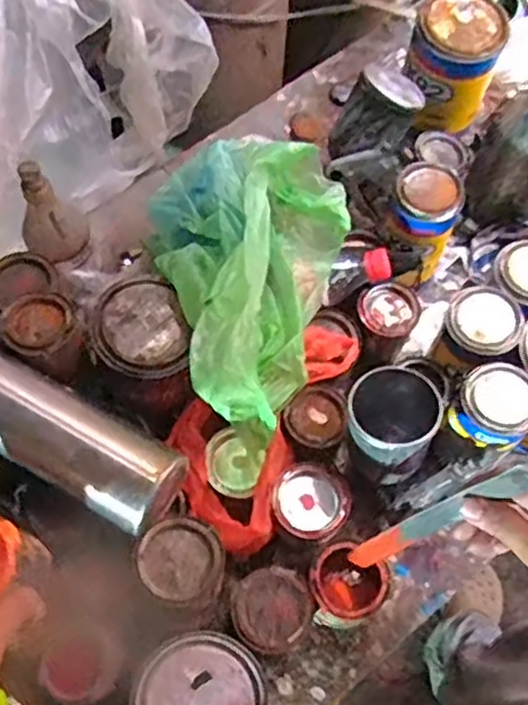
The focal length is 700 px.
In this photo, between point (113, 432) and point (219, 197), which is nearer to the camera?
point (113, 432)

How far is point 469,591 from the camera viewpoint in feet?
4.24

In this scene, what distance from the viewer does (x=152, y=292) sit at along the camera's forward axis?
67.6cm

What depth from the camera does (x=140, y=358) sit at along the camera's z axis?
2.072 ft

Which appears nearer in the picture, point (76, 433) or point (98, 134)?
point (76, 433)

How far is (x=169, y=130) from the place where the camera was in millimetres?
958

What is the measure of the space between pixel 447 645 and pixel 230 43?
104.3 centimetres

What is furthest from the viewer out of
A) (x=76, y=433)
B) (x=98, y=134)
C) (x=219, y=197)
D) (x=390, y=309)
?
(x=98, y=134)

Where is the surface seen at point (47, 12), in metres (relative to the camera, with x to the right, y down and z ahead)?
(-0.235, -0.366, 0.794)

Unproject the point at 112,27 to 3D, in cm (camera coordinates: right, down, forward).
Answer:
(-17.5, -37.1, 84.1)

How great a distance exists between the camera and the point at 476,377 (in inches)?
25.56

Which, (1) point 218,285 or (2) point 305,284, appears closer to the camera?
(1) point 218,285

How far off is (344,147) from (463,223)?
0.548 ft

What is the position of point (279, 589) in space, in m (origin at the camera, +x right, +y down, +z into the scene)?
(0.014, 0.215, 0.622)

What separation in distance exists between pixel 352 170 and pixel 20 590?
1.832 feet

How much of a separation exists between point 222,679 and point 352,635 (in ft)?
0.61

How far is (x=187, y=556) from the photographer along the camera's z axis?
567 millimetres

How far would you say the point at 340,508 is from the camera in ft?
2.16

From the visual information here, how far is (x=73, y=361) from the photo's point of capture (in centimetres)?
64.0

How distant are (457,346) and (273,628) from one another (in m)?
0.32

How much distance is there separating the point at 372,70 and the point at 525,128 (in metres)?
0.17

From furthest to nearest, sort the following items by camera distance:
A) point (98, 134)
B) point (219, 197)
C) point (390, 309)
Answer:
point (98, 134) → point (390, 309) → point (219, 197)

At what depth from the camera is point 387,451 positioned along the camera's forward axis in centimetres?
60.3
